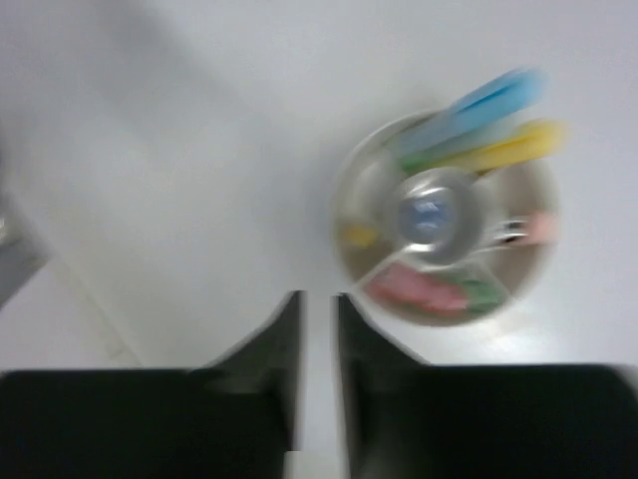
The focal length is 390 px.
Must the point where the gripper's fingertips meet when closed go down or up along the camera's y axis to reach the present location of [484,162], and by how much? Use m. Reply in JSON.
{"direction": "up", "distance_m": 0.073}

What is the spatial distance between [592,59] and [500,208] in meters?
0.187

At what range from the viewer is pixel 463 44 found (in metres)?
0.347

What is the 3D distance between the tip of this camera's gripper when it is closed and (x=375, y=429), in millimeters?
96

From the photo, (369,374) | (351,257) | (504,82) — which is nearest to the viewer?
(369,374)

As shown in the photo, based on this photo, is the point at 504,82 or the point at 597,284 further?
the point at 597,284

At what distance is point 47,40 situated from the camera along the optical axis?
0.418m

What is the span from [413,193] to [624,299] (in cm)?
22.8

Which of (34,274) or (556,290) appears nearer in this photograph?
(556,290)

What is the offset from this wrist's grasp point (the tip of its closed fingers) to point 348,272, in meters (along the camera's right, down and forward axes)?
(0.018, -0.001, 0.129)

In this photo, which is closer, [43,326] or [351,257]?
[351,257]

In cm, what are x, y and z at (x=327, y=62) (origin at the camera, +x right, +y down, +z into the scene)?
(0.1, -17.1, 36.8)

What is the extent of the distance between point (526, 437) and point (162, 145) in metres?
0.425

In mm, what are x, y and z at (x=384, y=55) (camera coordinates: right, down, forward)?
(53, -174, 359)

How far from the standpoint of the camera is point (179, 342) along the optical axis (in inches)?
15.60

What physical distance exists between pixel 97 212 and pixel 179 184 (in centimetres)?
9.9

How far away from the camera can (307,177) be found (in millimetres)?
372

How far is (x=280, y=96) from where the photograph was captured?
1.232 ft

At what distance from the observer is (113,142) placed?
406 millimetres

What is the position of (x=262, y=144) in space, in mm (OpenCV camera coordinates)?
(-62, -97, 379)

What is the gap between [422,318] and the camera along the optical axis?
0.268m

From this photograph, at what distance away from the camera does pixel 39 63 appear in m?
0.420

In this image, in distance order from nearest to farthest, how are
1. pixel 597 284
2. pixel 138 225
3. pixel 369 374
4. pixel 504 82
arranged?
pixel 369 374
pixel 504 82
pixel 597 284
pixel 138 225

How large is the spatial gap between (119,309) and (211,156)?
18.8cm

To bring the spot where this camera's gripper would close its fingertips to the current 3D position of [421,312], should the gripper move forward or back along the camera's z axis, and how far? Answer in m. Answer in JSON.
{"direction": "forward", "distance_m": 0.122}

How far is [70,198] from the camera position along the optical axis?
41.5 cm

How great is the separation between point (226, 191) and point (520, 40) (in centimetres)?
30.0
